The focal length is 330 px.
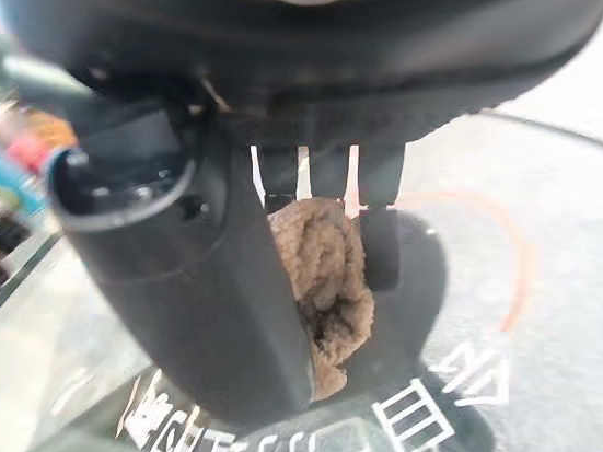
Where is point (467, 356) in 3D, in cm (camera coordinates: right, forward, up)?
(7.1, 14.0, -5.6)

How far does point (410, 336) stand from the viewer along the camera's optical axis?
6.11 inches

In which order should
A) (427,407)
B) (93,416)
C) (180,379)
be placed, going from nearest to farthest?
(180,379)
(427,407)
(93,416)

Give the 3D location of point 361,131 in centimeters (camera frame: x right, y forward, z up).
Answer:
(1.2, 6.8, 1.9)

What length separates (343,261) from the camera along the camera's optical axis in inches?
4.02

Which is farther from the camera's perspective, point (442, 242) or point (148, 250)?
point (442, 242)

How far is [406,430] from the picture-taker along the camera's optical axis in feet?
0.428

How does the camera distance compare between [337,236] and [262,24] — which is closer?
[262,24]

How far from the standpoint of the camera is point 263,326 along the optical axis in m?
0.068

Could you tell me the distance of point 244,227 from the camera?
0.061m

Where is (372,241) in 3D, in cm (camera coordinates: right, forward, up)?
(2.5, 11.5, -0.5)

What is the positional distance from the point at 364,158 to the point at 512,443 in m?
0.113

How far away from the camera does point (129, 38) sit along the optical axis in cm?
4.5

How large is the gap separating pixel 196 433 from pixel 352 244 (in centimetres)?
14.0

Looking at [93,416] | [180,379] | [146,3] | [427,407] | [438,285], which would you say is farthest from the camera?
[93,416]

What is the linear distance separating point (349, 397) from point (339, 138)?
12.6cm

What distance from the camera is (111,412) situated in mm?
203

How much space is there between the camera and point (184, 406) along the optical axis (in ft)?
0.594

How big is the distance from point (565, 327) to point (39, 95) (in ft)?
0.578

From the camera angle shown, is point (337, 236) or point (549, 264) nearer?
point (337, 236)

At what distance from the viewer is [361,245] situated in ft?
0.376

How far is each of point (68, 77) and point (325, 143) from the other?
46 mm

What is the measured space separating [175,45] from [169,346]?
0.054 meters
